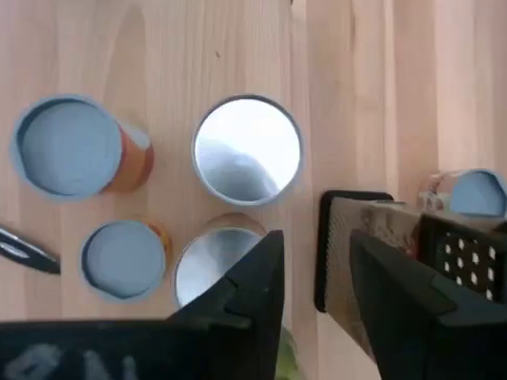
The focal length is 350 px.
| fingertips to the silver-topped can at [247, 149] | Left by 1.2 inches; up by 0.2 inches; forward by 4.3 inches |
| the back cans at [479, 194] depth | 12.8 inches |
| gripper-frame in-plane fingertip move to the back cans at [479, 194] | Right by 7.0 inches; down by 2.5 inches |
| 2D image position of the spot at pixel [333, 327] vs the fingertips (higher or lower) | Lower |
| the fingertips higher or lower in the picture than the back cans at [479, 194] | Lower |
